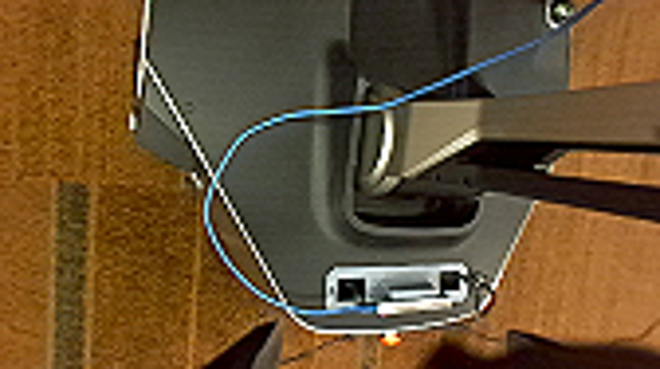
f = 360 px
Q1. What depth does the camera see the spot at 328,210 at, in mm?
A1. 420 millimeters.

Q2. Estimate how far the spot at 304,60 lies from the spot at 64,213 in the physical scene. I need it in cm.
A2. 51.4 centimeters.

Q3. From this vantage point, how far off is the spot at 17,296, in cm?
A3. 60.9 centimeters.

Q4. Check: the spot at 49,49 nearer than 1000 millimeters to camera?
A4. Yep.

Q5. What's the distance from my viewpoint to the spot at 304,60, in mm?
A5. 413 millimeters.

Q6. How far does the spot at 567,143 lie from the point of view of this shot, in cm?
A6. 23.5 centimeters.

